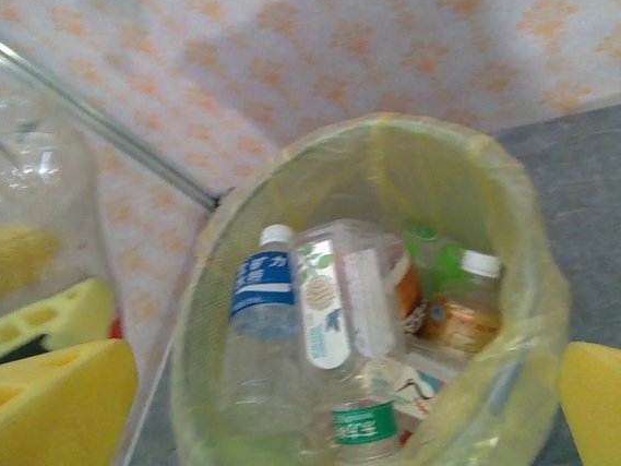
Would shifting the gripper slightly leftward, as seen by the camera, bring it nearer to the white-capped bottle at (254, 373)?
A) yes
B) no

A

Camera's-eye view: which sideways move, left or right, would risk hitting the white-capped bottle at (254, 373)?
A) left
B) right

A

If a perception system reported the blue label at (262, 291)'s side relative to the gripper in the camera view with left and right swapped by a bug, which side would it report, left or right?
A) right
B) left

A

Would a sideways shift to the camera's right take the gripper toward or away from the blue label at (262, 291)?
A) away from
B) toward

A

